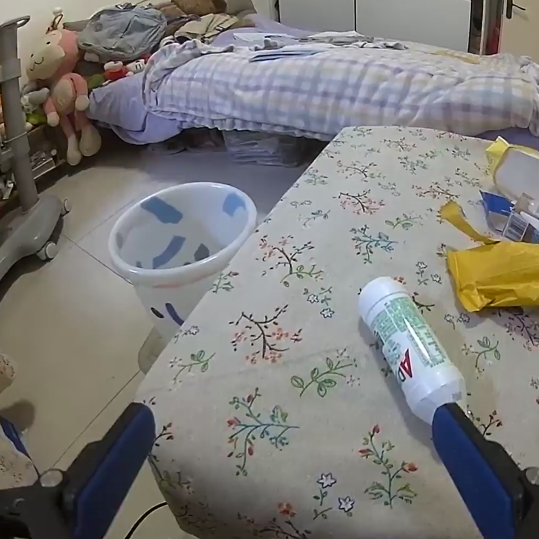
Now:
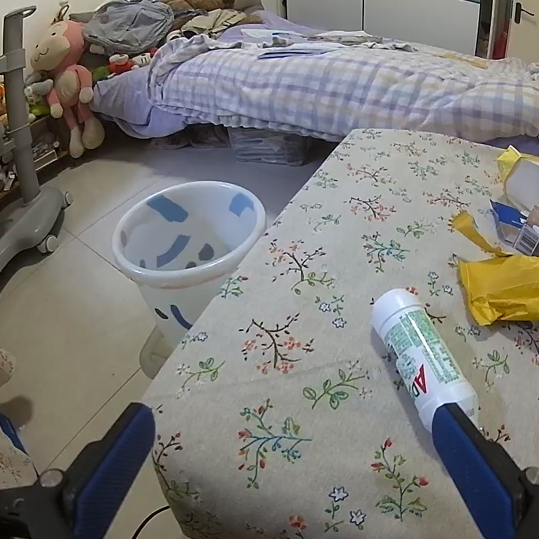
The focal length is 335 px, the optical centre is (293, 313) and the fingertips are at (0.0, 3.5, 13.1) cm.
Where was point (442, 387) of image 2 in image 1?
[428, 371]
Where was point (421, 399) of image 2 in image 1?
[408, 384]
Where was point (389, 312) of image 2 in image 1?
[374, 299]
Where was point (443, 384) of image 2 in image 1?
[429, 368]
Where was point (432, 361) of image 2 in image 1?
[417, 345]
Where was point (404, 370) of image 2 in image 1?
[391, 355]
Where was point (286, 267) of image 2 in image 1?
[276, 262]
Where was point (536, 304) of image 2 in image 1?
[525, 289]
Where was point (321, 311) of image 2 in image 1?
[309, 302]
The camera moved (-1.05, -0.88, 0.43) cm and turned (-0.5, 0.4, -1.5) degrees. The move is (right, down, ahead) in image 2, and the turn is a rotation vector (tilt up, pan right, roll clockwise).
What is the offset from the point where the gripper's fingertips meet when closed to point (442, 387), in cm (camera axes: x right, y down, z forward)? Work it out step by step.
Same point in image 1: (428, 371)
Lens distortion: too large to triangulate
Depth by eye: about 17.3 cm
Right of the camera: about 8.5 cm
Down from the camera: about 4.2 cm
Offset = (right, down, depth) - fingertips = (8.5, 4.2, 17.3) - (0.0, 3.5, 13.1) = (8.5, 0.7, 4.2) cm
Between the fingers? no
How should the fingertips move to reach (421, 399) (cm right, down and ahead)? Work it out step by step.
Same point in image 1: (408, 384)
Lens distortion: too large to triangulate
Depth by eye: about 18.1 cm
Right of the camera: about 7.5 cm
Down from the camera: about 5.0 cm
Offset = (right, down, depth) - fingertips = (7.5, 5.0, 18.1) - (0.0, 3.5, 13.1) = (7.5, 1.5, 5.0) cm
Between the fingers? no
